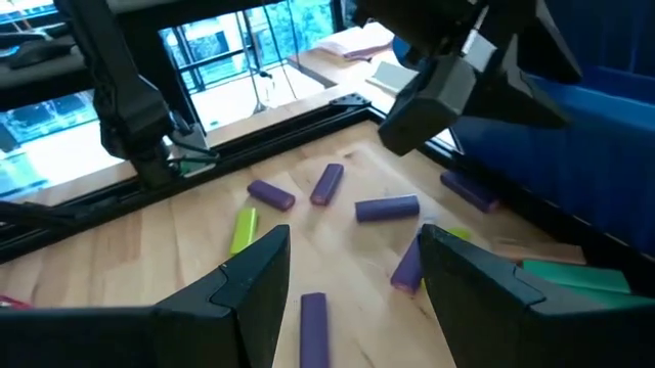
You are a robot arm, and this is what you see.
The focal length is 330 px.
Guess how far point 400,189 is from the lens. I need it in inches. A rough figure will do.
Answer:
17 in
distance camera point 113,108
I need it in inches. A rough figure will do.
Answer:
16 in
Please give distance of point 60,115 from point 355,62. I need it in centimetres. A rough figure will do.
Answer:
312 cm
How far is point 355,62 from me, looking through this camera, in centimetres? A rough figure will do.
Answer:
88 cm
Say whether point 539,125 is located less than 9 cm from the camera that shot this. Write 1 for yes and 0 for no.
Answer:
0
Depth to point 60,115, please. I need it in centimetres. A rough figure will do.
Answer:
285 cm
